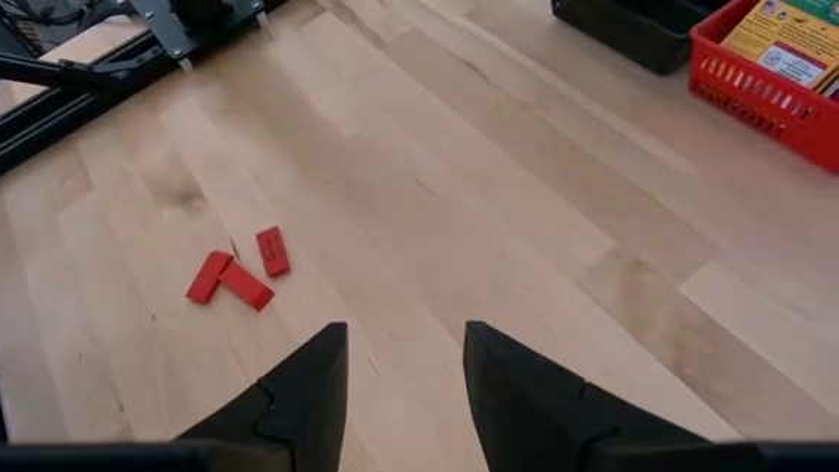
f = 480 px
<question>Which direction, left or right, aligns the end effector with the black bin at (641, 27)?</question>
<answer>Right</answer>
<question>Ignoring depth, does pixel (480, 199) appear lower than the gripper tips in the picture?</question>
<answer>No</answer>
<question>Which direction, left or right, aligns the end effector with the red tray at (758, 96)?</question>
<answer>Right</answer>
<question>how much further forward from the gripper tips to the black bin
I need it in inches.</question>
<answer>13.5 inches</answer>
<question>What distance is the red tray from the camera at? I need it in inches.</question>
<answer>13.9 inches</answer>
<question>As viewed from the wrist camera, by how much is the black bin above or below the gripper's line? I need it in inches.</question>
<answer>Up 3.9 inches</answer>
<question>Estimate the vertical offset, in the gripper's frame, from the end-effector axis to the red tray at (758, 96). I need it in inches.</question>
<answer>Up 1.8 inches</answer>
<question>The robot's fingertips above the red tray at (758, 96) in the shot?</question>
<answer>No</answer>
